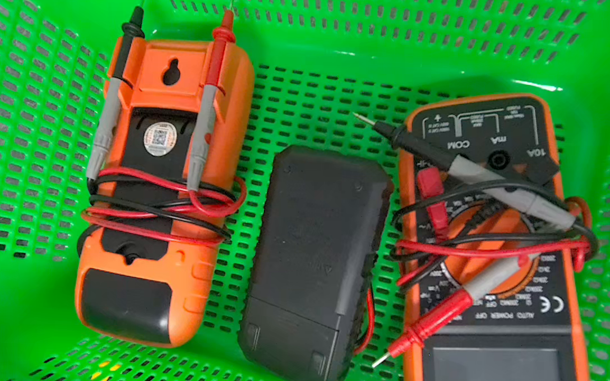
Question: Judge whether the surface at x=467, y=60 lies more than 20 inches away from the camera. (yes/no)
Answer: no

Question: Give me the direct distance from the surface at x=63, y=33 to the surface at x=28, y=329. (in inches) A rough figure will do. Spell it out.
Answer: six inches

Question: Distance of the surface at x=369, y=45 from the lens (inches)? A rough figure will do. Spell it out.
Answer: ten inches

Question: How far from the camera would you say the surface at x=365, y=108 is (inches)? A rough figure will do. Spell it out.
Answer: ten inches

Question: How far off is the surface at x=63, y=33 from whoever took this picture (inches)? A rough figure will do. Spell it out.
Answer: nine inches

Question: Distance between the surface at x=301, y=96 and the surface at x=369, y=45 please
(in inches) A rough figure will do. Spell it out.
Answer: two inches

